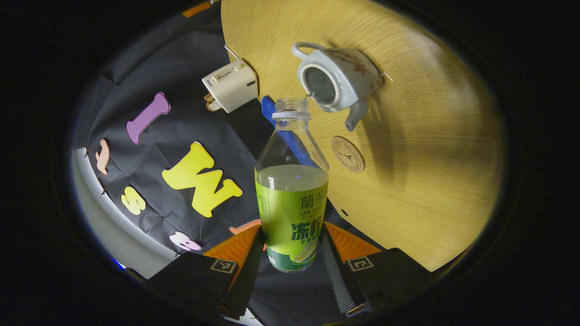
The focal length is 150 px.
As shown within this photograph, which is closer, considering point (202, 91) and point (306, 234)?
point (306, 234)

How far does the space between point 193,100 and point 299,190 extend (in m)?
0.646

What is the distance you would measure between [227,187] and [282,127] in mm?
542

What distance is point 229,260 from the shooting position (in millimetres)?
70

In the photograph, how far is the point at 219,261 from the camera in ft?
0.199

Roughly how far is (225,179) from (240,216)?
21.2 cm

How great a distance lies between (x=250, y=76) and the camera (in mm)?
319

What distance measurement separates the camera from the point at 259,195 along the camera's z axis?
10.3 centimetres

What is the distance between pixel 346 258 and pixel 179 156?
0.671 m

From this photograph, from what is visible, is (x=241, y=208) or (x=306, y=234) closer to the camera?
(x=306, y=234)

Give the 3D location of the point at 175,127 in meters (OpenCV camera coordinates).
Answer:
(-0.492, -0.190, 0.455)

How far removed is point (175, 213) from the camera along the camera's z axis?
1.758 ft

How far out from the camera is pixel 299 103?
0.321ft

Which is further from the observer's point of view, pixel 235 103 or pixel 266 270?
pixel 266 270

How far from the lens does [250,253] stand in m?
0.083

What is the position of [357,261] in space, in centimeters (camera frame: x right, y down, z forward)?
(4.0, 6.3, 6.0)

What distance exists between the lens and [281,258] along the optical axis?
11.1cm
